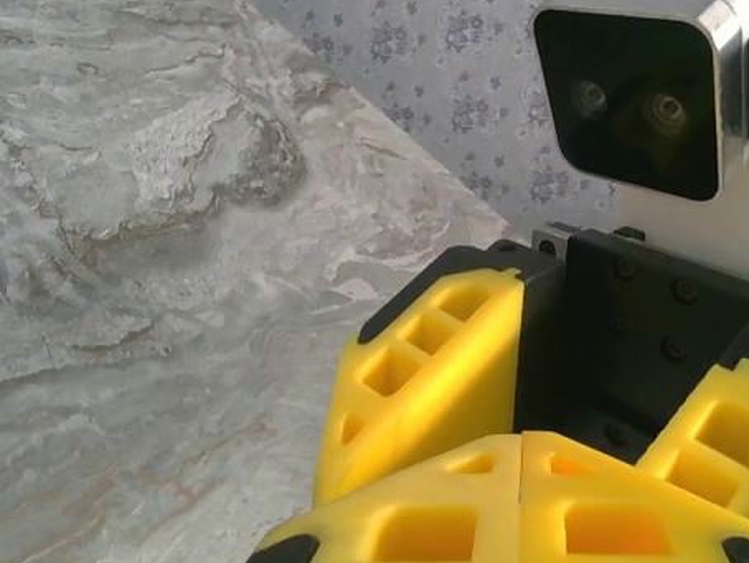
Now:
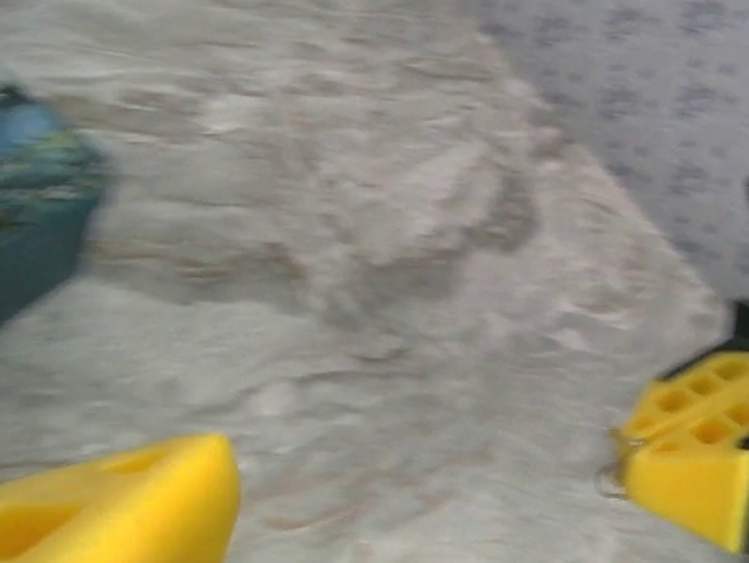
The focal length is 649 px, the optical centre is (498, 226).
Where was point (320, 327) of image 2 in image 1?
[20, 321]
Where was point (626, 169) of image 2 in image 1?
[404, 110]
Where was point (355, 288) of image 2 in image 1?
[69, 268]
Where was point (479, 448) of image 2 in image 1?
[254, 423]
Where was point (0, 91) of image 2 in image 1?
out of view
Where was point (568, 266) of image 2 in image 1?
[347, 215]
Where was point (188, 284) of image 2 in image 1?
out of view
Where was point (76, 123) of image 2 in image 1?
out of view
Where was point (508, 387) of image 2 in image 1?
[285, 350]
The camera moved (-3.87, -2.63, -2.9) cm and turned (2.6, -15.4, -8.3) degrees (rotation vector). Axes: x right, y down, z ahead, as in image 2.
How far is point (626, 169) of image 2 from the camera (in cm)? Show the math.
In image 1: (404, 110)
Lens distortion: small
Without the rotation = (404, 110) rotated by (-2.6, 15.4, 8.3) degrees = (595, 141)
Disparity in x = 595 - 626 = -31 px
Pixels from centre = 595 - 498 = 97 px
Depth = (focal length · move right - pixels from centre · move ahead) / disparity = (649 · (-3.87) - 97 · (-2.9)) / (-31) = (-2511.63 - (-281.3)) / (-31) = -2230.33 / (-31) = 71.9 cm
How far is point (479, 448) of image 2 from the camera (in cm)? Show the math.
In image 1: (254, 423)
Lens distortion: small
Without the rotation = (254, 423) rotated by (-2.6, 15.4, 8.3) degrees = (410, 418)
Disparity in x = 410 - 479 = -69 px
Pixels from centre = 410 - 498 = -88 px
Depth = (focal length · move right - pixels from centre · move ahead) / disparity = (649 · (-3.87) - (-88) · (-2.9)) / (-69) = (-2511.63 - 255.2) / (-69) = -2766.83 / (-69) = 40.1 cm
